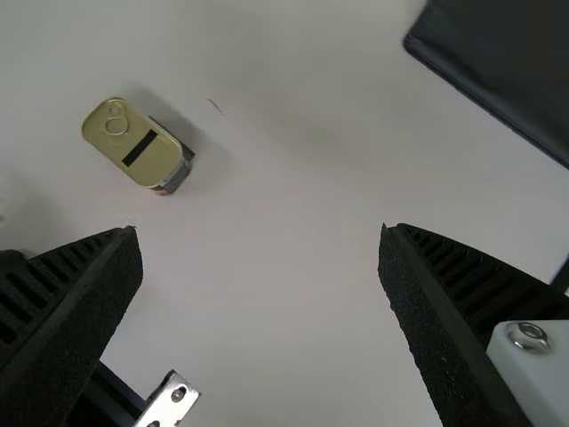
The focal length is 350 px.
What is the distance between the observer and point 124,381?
34.2 centimetres

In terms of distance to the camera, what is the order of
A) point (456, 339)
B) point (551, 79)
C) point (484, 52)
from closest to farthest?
point (456, 339) < point (551, 79) < point (484, 52)

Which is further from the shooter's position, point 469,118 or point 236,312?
point 469,118

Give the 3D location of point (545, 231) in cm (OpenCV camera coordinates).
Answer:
(28.8, 2.1, 38.2)

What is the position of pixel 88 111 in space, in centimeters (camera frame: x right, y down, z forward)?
(-21.8, -11.2, 38.4)

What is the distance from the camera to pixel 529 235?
1.251 ft

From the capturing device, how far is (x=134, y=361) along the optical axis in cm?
34.6

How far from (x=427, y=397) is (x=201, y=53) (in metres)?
0.444

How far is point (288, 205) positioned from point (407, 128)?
0.532ft

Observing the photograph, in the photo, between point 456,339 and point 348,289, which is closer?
point 456,339

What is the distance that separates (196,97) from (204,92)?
0.036ft

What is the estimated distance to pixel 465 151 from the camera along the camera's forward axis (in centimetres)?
39.3

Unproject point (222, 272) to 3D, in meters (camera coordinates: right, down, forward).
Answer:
(-0.065, 0.062, 0.363)

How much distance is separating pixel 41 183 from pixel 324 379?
1.183ft

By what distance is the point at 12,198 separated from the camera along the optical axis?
0.366 metres

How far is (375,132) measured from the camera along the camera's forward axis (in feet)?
1.289

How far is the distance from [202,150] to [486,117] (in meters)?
0.327

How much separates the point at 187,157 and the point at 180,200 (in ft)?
0.154

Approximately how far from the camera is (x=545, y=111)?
0.357 metres

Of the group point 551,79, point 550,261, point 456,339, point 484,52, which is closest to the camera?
point 456,339

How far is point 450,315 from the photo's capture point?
7.4 centimetres

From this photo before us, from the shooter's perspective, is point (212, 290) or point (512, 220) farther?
point (512, 220)

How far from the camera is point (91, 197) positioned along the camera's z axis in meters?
0.370
